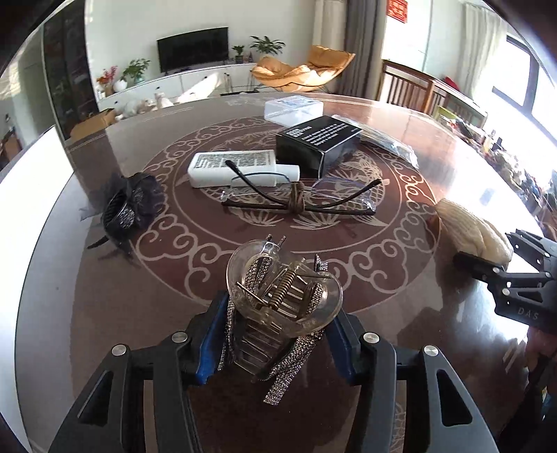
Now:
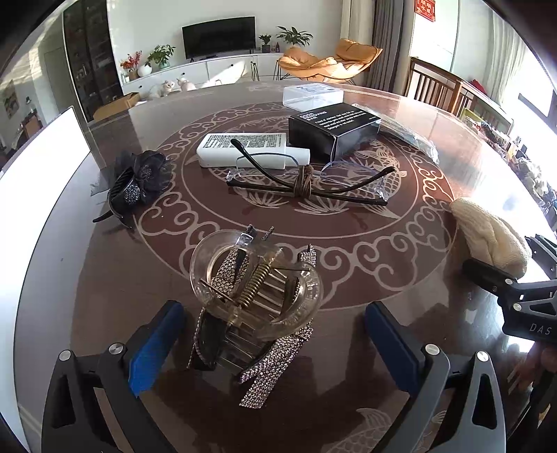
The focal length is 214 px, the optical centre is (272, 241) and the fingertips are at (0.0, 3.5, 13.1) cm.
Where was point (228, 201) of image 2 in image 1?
[224, 222]
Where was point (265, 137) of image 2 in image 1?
[253, 155]
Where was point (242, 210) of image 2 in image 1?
[234, 229]
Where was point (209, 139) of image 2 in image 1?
[198, 159]
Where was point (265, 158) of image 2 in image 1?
[259, 177]
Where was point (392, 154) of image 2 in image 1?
[374, 163]
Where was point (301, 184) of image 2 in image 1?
[295, 201]
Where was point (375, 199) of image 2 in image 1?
[363, 210]
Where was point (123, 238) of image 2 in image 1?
[120, 264]
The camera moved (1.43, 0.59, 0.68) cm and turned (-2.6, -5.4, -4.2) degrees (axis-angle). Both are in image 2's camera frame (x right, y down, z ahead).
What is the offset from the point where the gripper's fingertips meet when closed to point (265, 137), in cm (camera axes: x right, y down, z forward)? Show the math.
Match in image 1: (253, 155)
Lens distortion: small
Without the rotation = (253, 155) rotated by (2.6, 5.4, 4.2) degrees = (280, 143)
Disparity in x = 280 - 265 = 15 px
Pixels from centre = 280 - 272 = 8 px
Depth = (focal length * move right - pixels from centre * move ahead) / disparity = (214 * 1.43 - 8 * 0.68) / 15 = (306.02 - 5.44) / 15 = 300.58 / 15 = 20.0 cm
Right of the camera ≈ -0.8 cm
Down from the camera ≈ -10.5 cm
From the fingertips = (right, down, depth) - fingertips = (-0.8, -10.5, 20.0) - (0.0, 3.5, 13.1) = (-0.8, -14.0, 6.9) cm
Between the fingers? no
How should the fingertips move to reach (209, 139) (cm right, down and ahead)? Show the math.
Match in image 1: (198, 159)
Lens distortion: too large to triangulate
Depth by eye ≈ 19.3 cm
Right of the camera ≈ -6.5 cm
Down from the camera ≈ -10.3 cm
From the fingertips = (right, down, depth) - fingertips = (-6.5, -10.3, 19.3) - (0.0, 3.5, 13.1) = (-6.5, -13.8, 6.2) cm
Between the fingers? no
